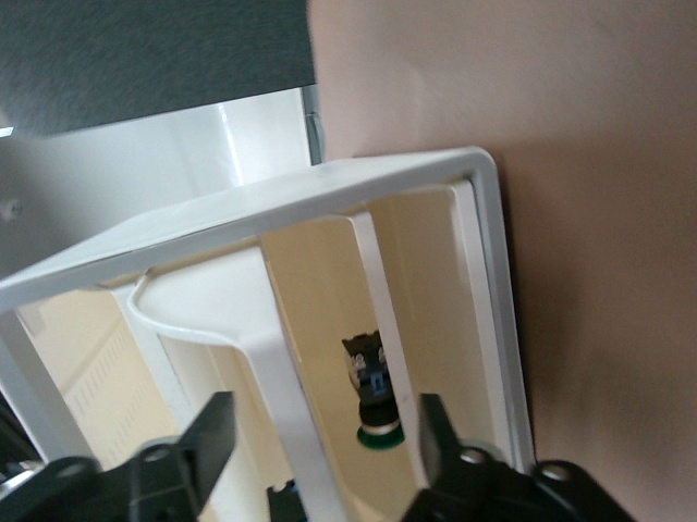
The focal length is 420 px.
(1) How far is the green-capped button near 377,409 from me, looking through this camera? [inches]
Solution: around 11.6 inches
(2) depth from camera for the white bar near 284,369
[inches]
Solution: around 7.0 inches
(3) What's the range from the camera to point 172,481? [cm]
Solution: around 9.5 centimeters
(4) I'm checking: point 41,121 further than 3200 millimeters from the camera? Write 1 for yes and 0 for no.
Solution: 0
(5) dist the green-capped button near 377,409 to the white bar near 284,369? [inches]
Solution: around 5.5 inches
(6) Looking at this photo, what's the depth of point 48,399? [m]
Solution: around 0.226 meters
